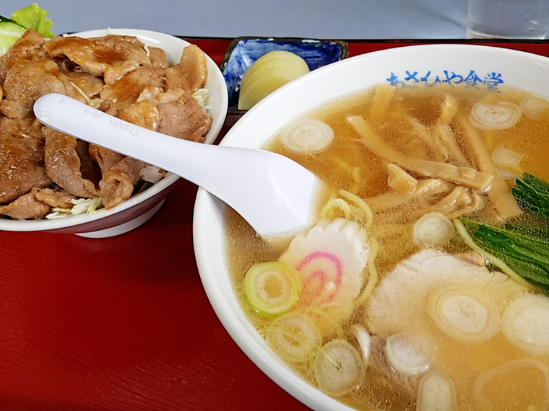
physical length of the blue and white small dish	8.5 cm
the sliced green onion at 464,313 physical width	2.3 cm
line length the green lettuce leaf at 34,19 to the white plastic spoon at 201,165	21.4 cm
measured distance the blue and white small dish at 264,45 to the sliced green onion at 464,313	25.6 cm
